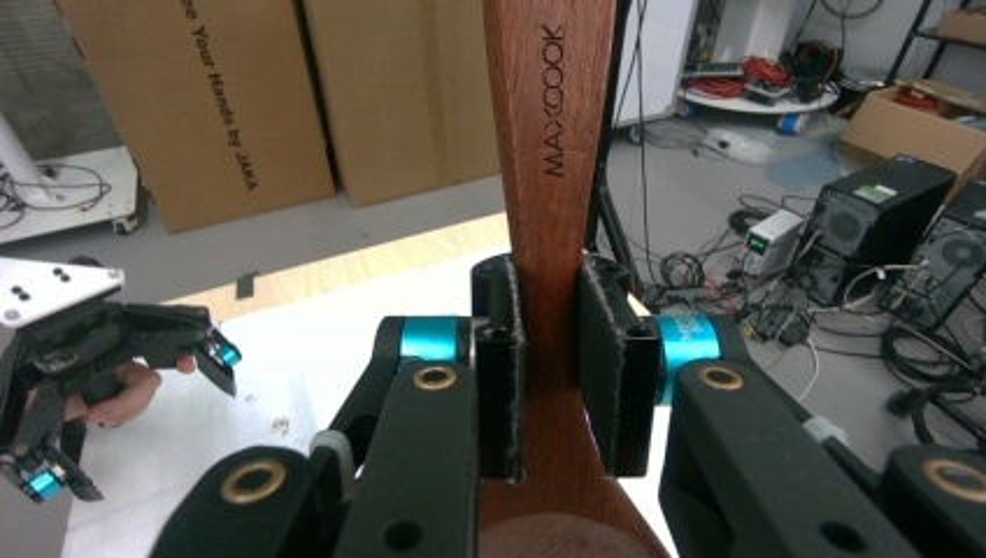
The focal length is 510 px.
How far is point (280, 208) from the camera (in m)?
2.030
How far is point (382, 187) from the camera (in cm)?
203.5
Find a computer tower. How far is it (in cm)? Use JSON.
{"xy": [875, 210], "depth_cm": 130.4}
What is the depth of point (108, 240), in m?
1.886
